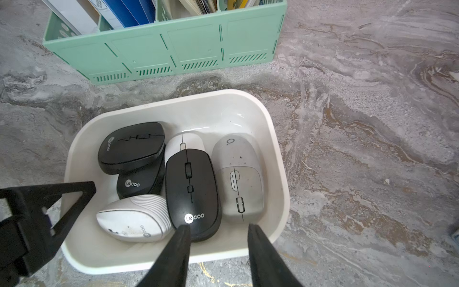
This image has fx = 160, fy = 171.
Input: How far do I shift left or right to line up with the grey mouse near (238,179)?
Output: right 16 millimetres
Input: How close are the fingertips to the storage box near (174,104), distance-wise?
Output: 161 millimetres
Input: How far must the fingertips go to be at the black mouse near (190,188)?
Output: 87 millimetres
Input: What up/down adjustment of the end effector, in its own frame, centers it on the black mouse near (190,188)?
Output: down 32 millimetres
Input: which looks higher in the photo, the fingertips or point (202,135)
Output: point (202,135)
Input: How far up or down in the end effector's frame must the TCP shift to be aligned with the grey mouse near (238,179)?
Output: down 36 millimetres
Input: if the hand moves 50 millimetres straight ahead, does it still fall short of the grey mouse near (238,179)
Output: yep
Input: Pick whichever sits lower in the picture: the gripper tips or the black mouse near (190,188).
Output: the gripper tips
